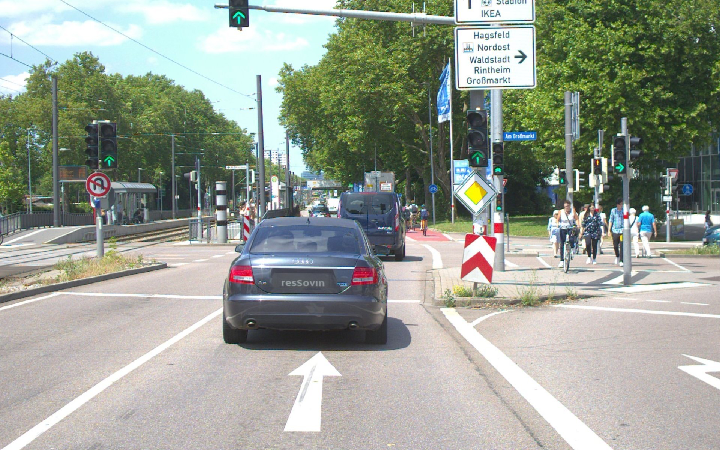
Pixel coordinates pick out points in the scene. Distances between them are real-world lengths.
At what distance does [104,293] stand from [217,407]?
12144mm

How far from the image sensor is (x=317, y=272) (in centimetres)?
1320

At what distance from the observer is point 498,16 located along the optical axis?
24794 millimetres

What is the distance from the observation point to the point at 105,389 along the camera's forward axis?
10.6 meters

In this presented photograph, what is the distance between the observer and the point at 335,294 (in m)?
13.3

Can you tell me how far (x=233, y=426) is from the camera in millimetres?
8943

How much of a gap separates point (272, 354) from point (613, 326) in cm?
585

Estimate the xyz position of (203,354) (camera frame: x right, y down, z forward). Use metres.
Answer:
(-1.60, 1.38, 13.29)

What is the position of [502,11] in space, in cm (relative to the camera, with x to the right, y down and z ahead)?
(279, -401, 2480)

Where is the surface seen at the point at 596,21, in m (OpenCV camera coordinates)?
(12.09, -9.97, 65.01)

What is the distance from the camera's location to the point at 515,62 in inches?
976

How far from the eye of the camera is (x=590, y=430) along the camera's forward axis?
28.7 ft

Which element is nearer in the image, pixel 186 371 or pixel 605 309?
pixel 186 371

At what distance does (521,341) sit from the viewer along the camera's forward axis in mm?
15049

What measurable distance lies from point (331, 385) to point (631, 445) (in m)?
3.45

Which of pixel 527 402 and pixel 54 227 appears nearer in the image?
pixel 527 402

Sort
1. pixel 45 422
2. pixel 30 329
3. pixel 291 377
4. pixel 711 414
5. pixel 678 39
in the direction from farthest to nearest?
pixel 678 39 > pixel 30 329 > pixel 291 377 > pixel 711 414 > pixel 45 422

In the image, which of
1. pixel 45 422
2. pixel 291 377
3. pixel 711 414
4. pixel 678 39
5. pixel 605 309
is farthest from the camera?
pixel 678 39

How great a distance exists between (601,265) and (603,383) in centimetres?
2370

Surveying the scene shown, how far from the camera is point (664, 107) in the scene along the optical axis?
64.8 meters

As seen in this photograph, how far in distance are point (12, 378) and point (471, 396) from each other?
13.4 feet

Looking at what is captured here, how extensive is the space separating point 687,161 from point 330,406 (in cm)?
5823
